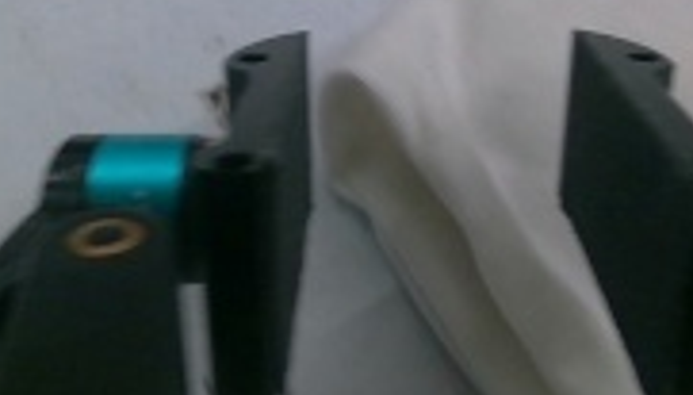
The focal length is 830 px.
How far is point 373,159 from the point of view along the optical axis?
0.374 feet

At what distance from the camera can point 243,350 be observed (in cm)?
8.4

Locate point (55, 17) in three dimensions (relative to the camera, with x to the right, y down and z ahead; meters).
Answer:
(-0.048, -0.030, 0.135)

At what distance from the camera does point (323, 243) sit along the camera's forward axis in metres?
0.125

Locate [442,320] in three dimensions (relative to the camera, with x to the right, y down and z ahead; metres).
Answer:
(0.014, 0.017, 0.122)

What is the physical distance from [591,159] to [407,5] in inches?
2.15

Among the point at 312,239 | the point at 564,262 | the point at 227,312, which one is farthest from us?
the point at 312,239

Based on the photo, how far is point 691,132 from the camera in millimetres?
82

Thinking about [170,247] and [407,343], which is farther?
[407,343]

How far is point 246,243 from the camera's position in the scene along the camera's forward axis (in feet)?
0.259

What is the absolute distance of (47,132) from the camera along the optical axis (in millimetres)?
127

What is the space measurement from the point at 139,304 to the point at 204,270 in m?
0.017

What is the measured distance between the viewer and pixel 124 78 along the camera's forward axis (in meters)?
0.132

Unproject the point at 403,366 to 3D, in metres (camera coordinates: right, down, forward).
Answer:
(0.008, 0.023, 0.119)

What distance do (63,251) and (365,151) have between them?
53mm

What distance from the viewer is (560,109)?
0.405 feet

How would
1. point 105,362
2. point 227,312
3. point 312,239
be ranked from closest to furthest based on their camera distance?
1. point 105,362
2. point 227,312
3. point 312,239

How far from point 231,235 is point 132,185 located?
0.035 feet

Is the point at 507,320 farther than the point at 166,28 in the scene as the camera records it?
No

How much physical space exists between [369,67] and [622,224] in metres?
0.044

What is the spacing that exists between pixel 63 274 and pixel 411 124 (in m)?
0.058

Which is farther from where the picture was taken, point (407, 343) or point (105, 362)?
point (407, 343)

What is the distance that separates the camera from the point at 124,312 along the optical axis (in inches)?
2.49
